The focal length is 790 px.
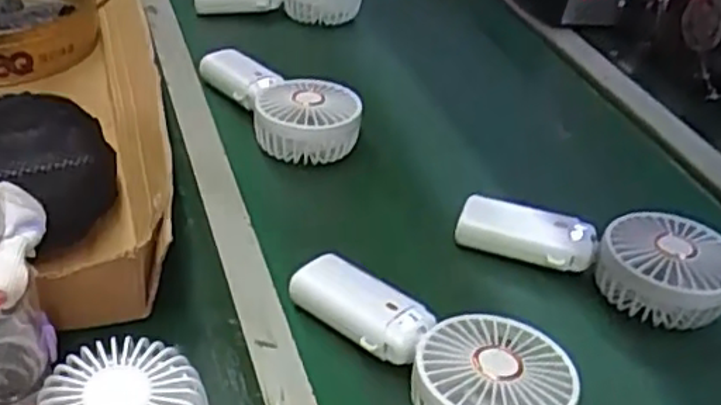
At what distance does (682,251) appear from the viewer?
0.57 meters

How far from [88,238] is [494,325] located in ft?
0.87

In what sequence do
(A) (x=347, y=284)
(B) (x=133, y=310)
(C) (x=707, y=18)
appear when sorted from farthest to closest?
(C) (x=707, y=18) → (A) (x=347, y=284) → (B) (x=133, y=310)

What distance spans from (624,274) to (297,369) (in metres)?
0.23

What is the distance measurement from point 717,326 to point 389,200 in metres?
0.26

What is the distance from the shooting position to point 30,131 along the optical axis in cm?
51.4

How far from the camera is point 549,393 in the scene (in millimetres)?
448

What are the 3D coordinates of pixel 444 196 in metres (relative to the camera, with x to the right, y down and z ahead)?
(0.070, -0.005, 0.708)

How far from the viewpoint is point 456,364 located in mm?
458

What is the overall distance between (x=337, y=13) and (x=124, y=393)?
1.955 feet

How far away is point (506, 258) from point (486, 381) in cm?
16.6

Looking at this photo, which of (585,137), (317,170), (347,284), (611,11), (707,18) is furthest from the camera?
(611,11)

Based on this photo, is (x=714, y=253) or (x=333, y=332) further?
(x=714, y=253)

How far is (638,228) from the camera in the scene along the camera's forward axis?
0.60m

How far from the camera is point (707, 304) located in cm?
55.2

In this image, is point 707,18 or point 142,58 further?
point 707,18

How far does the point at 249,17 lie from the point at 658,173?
0.43m

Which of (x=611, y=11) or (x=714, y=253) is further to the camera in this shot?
(x=611, y=11)

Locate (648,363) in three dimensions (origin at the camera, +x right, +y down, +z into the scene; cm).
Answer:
(18.9, 10.8, 55.9)

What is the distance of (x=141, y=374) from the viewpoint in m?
0.38

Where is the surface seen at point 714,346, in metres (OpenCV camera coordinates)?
(0.237, 0.099, 0.578)

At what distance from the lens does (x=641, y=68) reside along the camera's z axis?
94.8cm

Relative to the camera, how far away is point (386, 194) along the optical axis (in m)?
0.70
